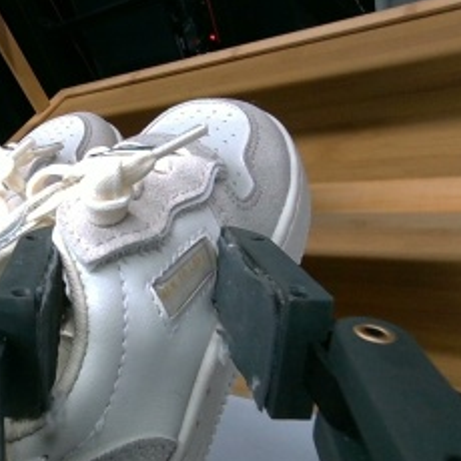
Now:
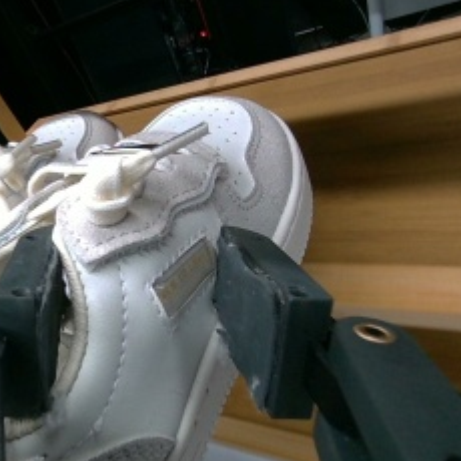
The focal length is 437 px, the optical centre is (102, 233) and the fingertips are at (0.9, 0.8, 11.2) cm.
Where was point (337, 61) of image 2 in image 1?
[354, 29]
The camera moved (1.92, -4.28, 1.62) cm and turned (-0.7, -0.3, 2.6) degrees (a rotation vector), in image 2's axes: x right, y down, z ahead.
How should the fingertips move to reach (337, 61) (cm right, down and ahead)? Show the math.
Match in image 1: (354, 29)
Lens distortion: small
With the camera's turn undone = (354, 29) rotated by (0.7, 0.3, -2.6) degrees = (349, 10)
Shift in y = 10 − 61 = -51 px
Pixels from centre = 10 − 233 = -223 px
Depth = (focal length × move down − pixels from centre × move ahead) ÷ shift = (437 × (-4.28) − (-223) × 1.62) ÷ (-51) = (-1870.36 − (-361.26)) ÷ (-51) = -1509.1 ÷ (-51) = 29.6 cm
Right of the camera ≈ 16.1 cm
Down from the camera ≈ -11.8 cm
Offset = (right, down, depth) − fingertips = (16.1, -11.8, 29.6) − (0.9, 0.8, 11.2) = (15.2, -12.6, 18.4) cm
Between the fingers? no
